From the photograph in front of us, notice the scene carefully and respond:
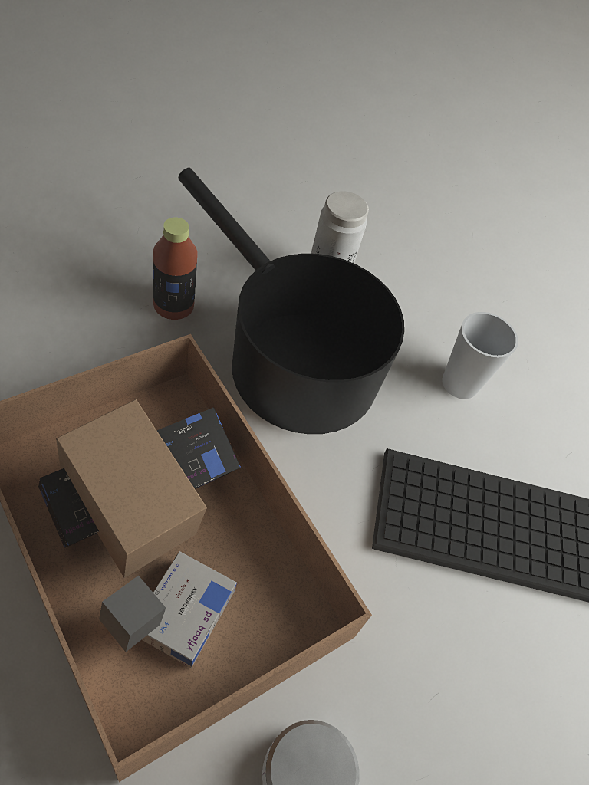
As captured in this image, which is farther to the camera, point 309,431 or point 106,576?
point 309,431

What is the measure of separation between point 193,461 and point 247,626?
17.8 cm

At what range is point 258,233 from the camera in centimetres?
106.3

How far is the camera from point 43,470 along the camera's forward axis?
0.785m

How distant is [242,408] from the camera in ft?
2.879

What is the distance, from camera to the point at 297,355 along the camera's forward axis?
93.5cm

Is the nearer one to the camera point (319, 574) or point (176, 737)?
point (176, 737)

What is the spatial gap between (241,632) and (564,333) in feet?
2.137

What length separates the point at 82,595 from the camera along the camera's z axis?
0.714 metres

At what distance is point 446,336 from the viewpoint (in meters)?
1.004

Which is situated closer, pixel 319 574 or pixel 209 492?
pixel 319 574

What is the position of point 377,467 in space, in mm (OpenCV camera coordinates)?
(101, 91, 860)

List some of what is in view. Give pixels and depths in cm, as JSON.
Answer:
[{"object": "cube", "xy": [131, 613], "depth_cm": 64.1}, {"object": "cup", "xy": [474, 362], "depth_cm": 87.1}]

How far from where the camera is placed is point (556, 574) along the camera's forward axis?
797 millimetres

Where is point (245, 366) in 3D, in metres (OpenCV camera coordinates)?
(-0.058, -0.030, 0.836)

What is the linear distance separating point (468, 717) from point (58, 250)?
773 millimetres

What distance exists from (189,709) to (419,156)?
0.969 m

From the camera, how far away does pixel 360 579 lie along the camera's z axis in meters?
0.774
